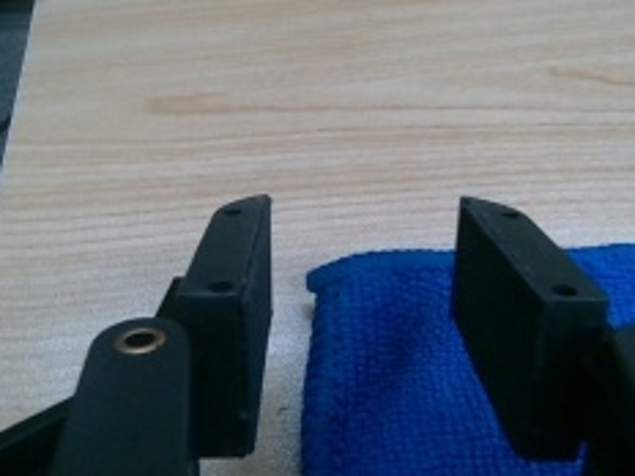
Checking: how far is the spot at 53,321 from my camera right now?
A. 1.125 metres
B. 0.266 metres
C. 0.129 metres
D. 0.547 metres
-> C
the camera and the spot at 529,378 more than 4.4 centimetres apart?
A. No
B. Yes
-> B
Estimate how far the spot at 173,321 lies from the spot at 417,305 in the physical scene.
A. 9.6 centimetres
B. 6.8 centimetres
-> B
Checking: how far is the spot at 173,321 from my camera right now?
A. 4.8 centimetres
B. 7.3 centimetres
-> B
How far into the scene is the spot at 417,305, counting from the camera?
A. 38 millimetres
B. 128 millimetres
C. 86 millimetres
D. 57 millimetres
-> B
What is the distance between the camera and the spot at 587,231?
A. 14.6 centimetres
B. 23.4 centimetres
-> A
